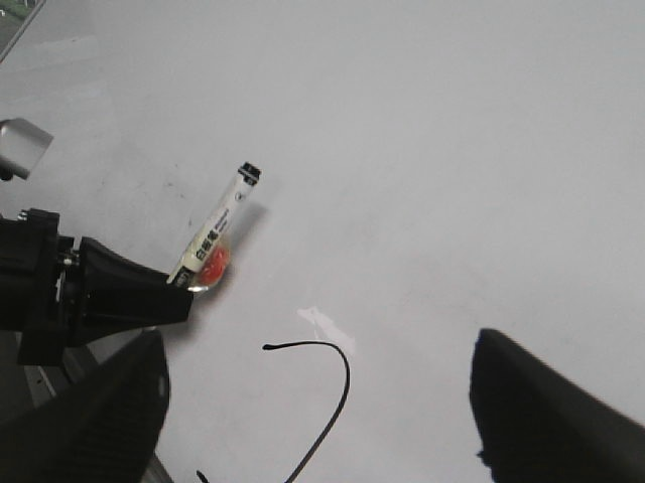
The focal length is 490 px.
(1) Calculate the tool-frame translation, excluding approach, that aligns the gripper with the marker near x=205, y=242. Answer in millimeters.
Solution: 78 to the left and 50 down
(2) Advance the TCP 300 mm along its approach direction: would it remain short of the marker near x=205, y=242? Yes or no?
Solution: No.
